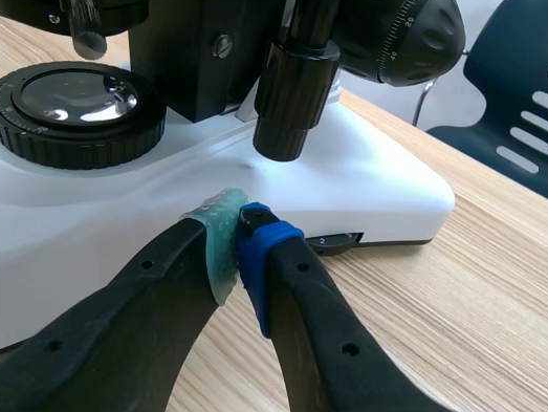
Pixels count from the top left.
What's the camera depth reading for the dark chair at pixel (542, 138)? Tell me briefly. Looks like 95.7 cm.
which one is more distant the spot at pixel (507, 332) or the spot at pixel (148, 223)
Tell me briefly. The spot at pixel (507, 332) is further.
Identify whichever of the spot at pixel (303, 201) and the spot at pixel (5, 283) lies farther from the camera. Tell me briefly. The spot at pixel (303, 201) sits farther back.
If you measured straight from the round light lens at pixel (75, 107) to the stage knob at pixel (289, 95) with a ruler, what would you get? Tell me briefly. It comes to 8.0 cm.
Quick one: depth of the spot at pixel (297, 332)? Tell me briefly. Close to 7.8 cm.
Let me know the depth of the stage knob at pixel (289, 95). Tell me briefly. Maybe 14.6 cm.
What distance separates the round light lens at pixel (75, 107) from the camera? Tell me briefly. Estimated at 15.3 cm.
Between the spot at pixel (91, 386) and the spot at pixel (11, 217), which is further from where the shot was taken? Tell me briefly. The farther one is the spot at pixel (11, 217).
